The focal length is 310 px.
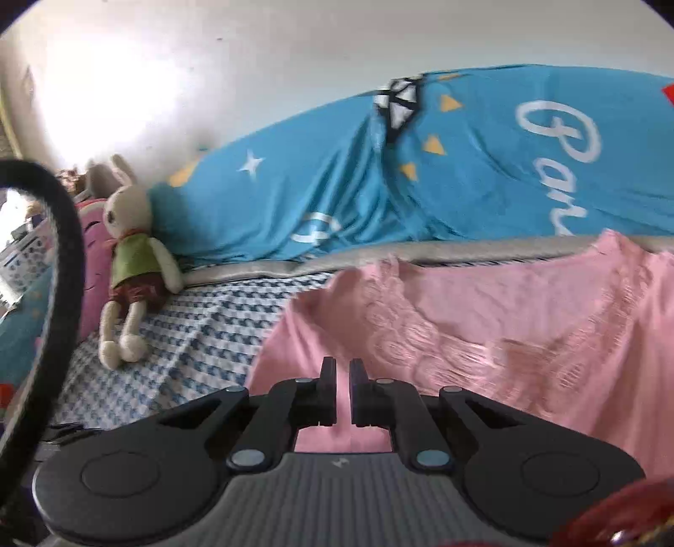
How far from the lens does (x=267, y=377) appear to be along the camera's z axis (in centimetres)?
24.9

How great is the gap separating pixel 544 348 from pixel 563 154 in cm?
18.3

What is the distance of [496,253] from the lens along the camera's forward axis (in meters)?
0.27

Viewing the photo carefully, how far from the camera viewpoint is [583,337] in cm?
16.6

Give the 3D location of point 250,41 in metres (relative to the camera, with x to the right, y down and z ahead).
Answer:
(-0.130, -0.360, 0.348)

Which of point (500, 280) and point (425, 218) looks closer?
point (500, 280)

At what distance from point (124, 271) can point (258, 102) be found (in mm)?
341

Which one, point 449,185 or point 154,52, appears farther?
point 154,52

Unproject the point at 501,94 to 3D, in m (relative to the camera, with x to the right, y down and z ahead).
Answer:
(0.151, -0.181, 0.229)

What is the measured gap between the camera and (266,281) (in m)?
0.40

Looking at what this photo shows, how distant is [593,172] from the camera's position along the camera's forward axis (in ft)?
0.69

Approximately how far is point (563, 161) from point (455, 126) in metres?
0.11

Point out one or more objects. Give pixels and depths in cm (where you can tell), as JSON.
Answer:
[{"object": "pink garment", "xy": [506, 316], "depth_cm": 21.3}, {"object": "black cable", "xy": [63, 253]}]

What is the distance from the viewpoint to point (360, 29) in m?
0.30

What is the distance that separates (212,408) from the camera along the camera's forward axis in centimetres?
7.8

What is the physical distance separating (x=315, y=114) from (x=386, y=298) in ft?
0.76

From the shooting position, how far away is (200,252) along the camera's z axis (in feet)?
1.64
